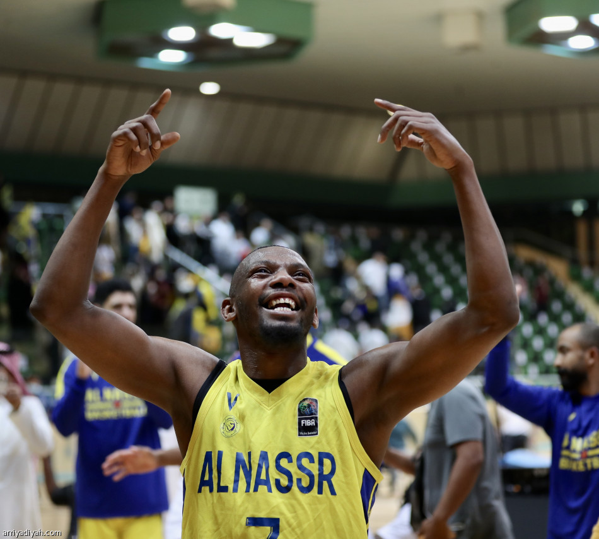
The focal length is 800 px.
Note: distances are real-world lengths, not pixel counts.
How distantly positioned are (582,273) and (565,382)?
18970mm

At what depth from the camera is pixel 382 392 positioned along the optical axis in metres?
2.22

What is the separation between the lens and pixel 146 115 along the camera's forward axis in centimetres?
221

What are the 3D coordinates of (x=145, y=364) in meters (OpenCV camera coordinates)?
(-0.44, 0.27, 2.29)

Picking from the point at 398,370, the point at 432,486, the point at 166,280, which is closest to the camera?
the point at 398,370

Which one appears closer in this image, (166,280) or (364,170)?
(166,280)

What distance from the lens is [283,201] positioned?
2266 centimetres

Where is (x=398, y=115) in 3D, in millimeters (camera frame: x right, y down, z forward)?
(264, -412, 2133)

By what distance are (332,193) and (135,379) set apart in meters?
21.3

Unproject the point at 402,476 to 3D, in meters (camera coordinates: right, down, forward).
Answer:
(1.46, 2.93, 11.31)

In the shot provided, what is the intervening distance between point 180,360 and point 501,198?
21339mm

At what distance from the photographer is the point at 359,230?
21078mm

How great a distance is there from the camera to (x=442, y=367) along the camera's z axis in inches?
83.4

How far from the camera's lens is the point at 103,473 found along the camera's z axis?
3.88 meters

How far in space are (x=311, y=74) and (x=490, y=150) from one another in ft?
23.7

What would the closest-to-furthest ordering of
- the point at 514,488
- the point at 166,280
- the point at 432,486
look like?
1. the point at 432,486
2. the point at 514,488
3. the point at 166,280

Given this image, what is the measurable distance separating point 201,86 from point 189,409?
57.7 feet

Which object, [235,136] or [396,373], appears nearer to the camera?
[396,373]

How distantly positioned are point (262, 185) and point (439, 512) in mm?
19292

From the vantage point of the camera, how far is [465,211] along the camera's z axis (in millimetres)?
2133

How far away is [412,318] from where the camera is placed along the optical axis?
1606cm

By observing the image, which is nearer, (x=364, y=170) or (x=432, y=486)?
(x=432, y=486)

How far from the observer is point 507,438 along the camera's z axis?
24.1 ft
